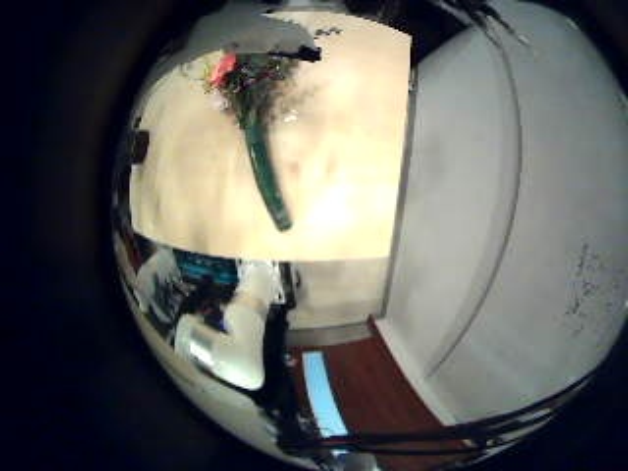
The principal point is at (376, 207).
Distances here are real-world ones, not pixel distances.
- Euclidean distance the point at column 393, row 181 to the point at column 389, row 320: 1434 mm.
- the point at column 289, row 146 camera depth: 281 mm.
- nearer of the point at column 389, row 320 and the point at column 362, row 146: The point at column 362, row 146.
